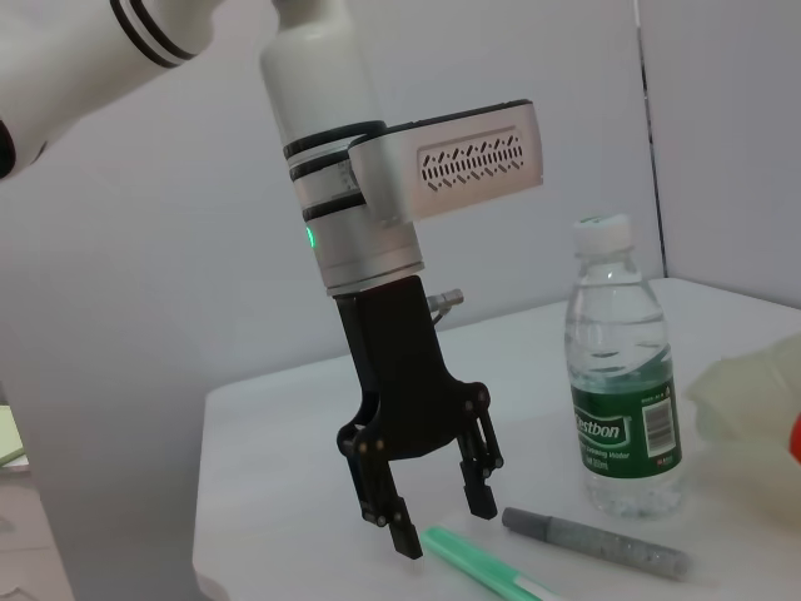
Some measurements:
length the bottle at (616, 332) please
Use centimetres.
18.0 centimetres.
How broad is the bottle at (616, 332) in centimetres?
6.0 centimetres.
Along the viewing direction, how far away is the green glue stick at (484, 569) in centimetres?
41.5 centimetres.
